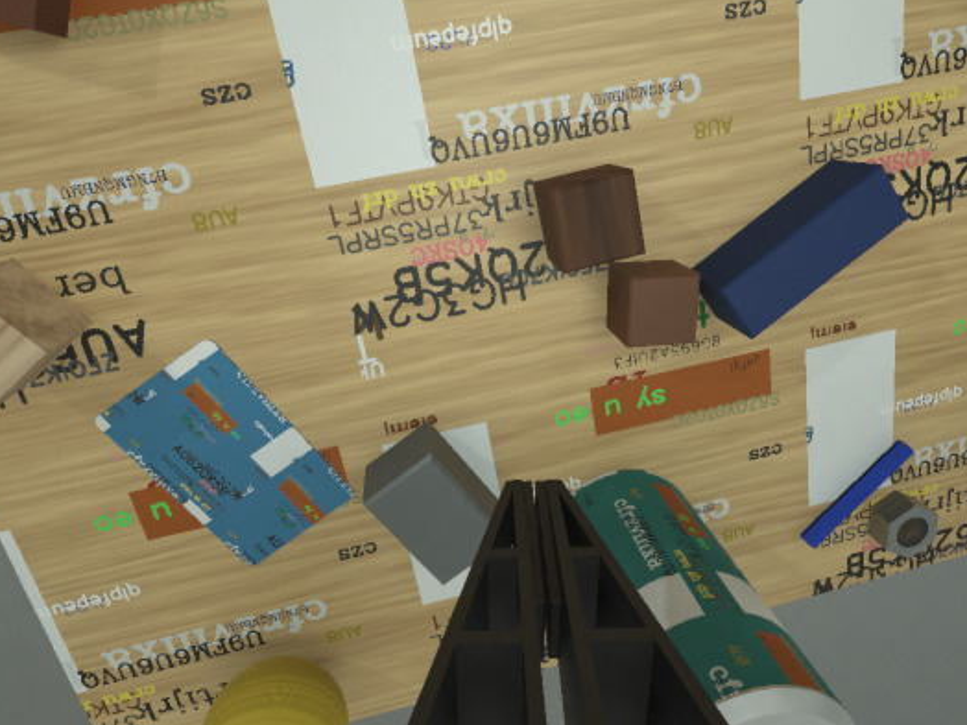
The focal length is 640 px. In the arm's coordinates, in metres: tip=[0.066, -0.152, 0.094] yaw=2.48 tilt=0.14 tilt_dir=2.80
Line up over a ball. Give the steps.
Ball: at (277, 713)
Spot straight below the gripper: (480, 352)
Error right in the image ~ -0.081 m
Error up in the image ~ -0.124 m
Image right, in the arm's axes = (cos(yaw), sin(yaw)) = (cos(2.48), sin(2.48)) = (-0.789, 0.614)
Image up, in the arm's axes = (-sin(yaw), cos(yaw)) = (-0.614, -0.789)
Move = error right * image right + error up * image up = -0.081 * (-0.789, 0.614) + (-0.124) * (-0.614, -0.789) = (0.140, 0.048) m
New position = tip + move = (0.066, -0.152) + (0.140, 0.048) = (0.206, -0.104) m
Distance to move = sqrt(0.140**2 + 0.048**2) = 0.148 m
Already lined up (within 0.02 m)? 0.148 >= 0.02, so no
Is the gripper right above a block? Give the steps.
Block: at (430, 500)
Spot straight below the gripper: (480, 352)
Error right in the image ~ -0.022 m
Error up in the image ~ -0.046 m
Image right, in the arm's axes = (cos(yaw), sin(yaw)) = (cos(2.48), sin(2.48)) = (-0.789, 0.614)
Image up, in the arm's axes = (-sin(yaw), cos(yaw)) = (-0.614, -0.789)
Move = error right * image right + error up * image up = -0.022 * (-0.789, 0.614) + (-0.046) * (-0.614, -0.789) = (0.046, 0.023) m
New position = tip + move = (0.066, -0.152) + (0.046, 0.023) = (0.112, -0.129) m
Distance to move = sqrt(0.046**2 + 0.023**2) = 0.051 m
Lined up (within 0.02 m)? 0.051 >= 0.02, so no
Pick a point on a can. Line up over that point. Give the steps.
Can: at (716, 618)
Spot straight below the gripper: (480, 352)
Error right in the image ~ 0.061 m
Error up in the image ~ -0.055 m
Image right, in the arm's axes = (cos(yaw), sin(yaw)) = (cos(2.48), sin(2.48)) = (-0.789, 0.614)
Image up, in the arm's axes = (-sin(yaw), cos(yaw)) = (-0.614, -0.789)
Move = error right * image right + error up * image up = 0.061 * (-0.789, 0.614) + (-0.055) * (-0.614, -0.789) = (-0.014, 0.081) m
New position = tip + move = (0.066, -0.152) + (-0.014, 0.081) = (0.052, -0.071) m
Distance to move = sqrt((-0.014)**2 + 0.081**2) = 0.082 m
Already lined up (within 0.02 m)? 0.082 >= 0.02, so no
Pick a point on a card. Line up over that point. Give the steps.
Card: at (226, 452)
Spot straight below the gripper: (480, 352)
Error right in the image ~ -0.100 m
Error up in the image ~ -0.036 m
Image right, in the arm's axes = (cos(yaw), sin(yaw)) = (cos(2.48), sin(2.48)) = (-0.789, 0.614)
Image up, in the arm's axes = (-sin(yaw), cos(yaw)) = (-0.614, -0.789)
Move = error right * image right + error up * image up = -0.100 * (-0.789, 0.614) + (-0.036) * (-0.614, -0.789) = (0.101, -0.033) m
New position = tip + move = (0.066, -0.152) + (0.101, -0.033) = (0.167, -0.185) m
Distance to move = sqrt(0.101**2 + (-0.033)**2) = 0.106 m
Already lined up (within 0.02 m)? 0.106 >= 0.02, so no
